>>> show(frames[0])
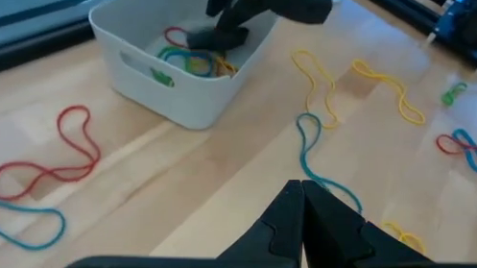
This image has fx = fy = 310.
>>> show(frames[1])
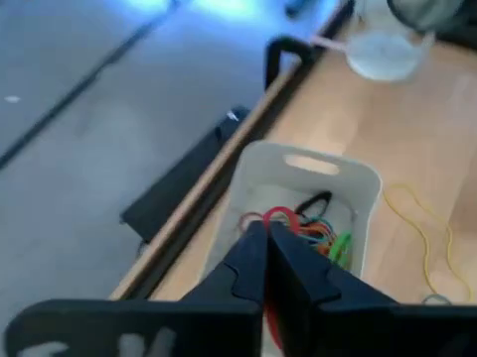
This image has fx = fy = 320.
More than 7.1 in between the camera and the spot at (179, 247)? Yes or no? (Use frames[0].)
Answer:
Yes.
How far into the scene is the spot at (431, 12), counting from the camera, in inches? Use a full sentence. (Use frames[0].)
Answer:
The spot at (431, 12) sits 23.8 in from the camera.
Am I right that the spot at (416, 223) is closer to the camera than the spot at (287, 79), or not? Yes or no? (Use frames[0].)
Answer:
Yes.
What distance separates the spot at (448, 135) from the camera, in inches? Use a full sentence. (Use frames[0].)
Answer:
From where the picture was taken, the spot at (448, 135) is about 16.4 in away.
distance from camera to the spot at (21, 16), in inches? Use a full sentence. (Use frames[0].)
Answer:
The distance between the lens and the spot at (21, 16) is 14.6 in.
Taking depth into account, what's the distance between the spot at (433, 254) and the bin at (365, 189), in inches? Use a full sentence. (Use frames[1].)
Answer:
Measured point to point, the spot at (433, 254) and the bin at (365, 189) are 4.3 in apart.
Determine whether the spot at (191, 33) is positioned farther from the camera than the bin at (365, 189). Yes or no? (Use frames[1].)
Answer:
Yes.
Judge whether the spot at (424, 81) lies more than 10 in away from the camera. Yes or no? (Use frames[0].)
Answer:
Yes.
